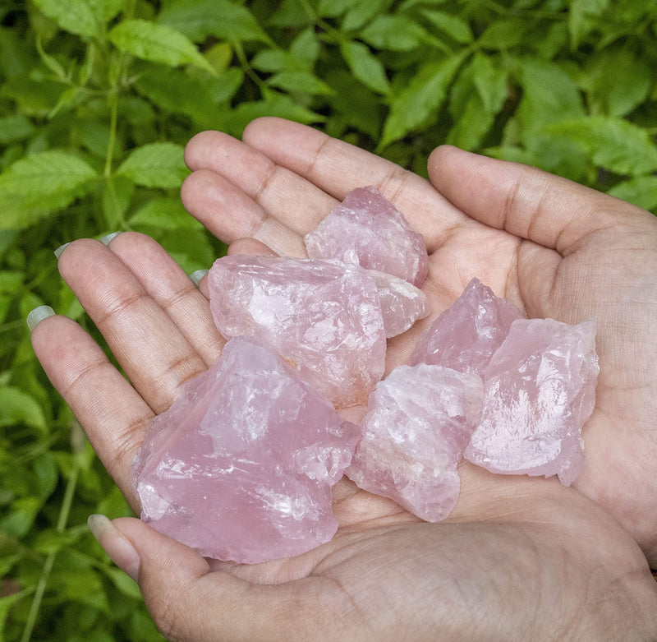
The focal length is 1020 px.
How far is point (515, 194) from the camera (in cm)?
36.3
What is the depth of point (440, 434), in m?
0.322
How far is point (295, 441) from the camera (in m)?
0.312
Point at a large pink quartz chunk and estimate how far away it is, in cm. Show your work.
Pixel: (244, 459)
Edges: (178, 538), (308, 384)
Size in the image = sqrt((308 - 178)^2 + (538 - 384)^2) = 202 px
True size: about 6.0 cm
Depth = focal length * true size / size in the image = 1020 * 6.0 / 202 = 30.3 cm
